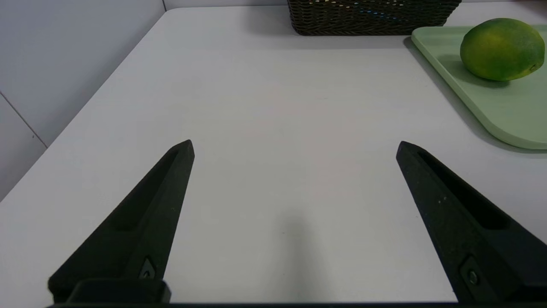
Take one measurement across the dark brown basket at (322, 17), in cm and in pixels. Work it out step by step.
Actual span ~ 23.6 cm
Edges: (291, 17), (447, 17)
Apparent span = 447 - 291 = 156 px
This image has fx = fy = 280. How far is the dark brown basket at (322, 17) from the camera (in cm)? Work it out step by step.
Depth = focal length * actual span / apparent span = 280 * 23.6 / 156 = 42.4 cm
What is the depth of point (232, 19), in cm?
50.6
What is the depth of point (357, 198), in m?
0.215
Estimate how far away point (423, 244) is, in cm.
18.6
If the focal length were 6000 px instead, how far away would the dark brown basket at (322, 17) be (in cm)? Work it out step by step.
Depth = focal length * actual span / apparent span = 6000 * 23.6 / 156 = 907.7 cm
